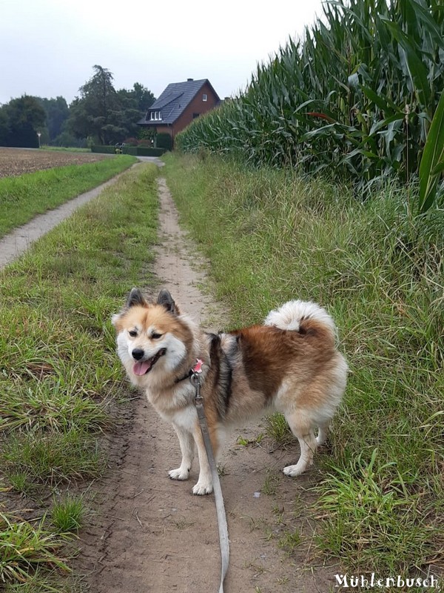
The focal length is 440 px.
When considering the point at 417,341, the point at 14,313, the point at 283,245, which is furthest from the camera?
the point at 283,245

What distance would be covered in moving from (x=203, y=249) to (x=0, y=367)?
5545mm

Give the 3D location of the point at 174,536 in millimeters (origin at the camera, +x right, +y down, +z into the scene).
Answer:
(-277, 1391, 2578)

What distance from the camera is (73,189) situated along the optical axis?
16719 mm

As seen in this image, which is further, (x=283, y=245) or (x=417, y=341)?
(x=283, y=245)

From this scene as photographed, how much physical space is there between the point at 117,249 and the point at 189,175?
393 inches

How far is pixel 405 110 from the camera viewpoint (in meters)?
4.66

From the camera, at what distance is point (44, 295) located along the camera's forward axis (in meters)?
5.04

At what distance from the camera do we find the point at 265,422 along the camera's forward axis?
380 cm

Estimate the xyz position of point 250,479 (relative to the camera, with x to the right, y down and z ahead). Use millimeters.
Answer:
(201, 1290, 3125)

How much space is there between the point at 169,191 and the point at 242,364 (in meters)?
16.8

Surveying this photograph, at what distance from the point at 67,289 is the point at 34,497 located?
300 centimetres

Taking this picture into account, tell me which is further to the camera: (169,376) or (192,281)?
(192,281)

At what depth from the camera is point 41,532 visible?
2.29m

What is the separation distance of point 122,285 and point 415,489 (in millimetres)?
4374

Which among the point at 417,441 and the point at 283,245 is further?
the point at 283,245

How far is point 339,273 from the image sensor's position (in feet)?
14.1

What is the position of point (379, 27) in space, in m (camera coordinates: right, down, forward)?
(1.74, -2.98, 4.91)

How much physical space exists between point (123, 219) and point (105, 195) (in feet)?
11.9

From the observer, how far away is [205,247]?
8734 millimetres

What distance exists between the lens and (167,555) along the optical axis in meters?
2.44

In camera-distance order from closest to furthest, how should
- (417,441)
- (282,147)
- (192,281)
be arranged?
(417,441), (192,281), (282,147)

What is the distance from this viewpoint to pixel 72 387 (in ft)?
11.7
